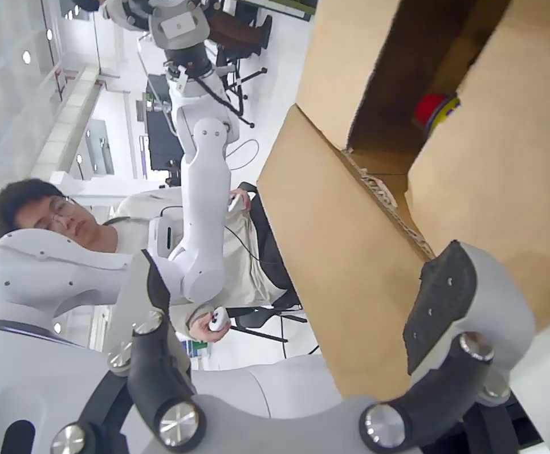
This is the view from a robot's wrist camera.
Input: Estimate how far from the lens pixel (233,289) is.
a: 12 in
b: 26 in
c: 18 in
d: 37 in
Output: d: 37 in
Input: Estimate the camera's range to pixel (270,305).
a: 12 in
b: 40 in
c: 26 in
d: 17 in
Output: b: 40 in
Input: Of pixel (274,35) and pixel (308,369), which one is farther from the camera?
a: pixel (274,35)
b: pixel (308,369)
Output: a: pixel (274,35)
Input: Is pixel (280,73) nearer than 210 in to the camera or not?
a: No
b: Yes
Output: b: Yes
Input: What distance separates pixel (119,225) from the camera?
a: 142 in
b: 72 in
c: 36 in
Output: c: 36 in
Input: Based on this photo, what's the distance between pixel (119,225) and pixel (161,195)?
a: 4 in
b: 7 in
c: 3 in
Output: b: 7 in
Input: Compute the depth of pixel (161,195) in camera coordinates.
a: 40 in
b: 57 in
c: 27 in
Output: a: 40 in
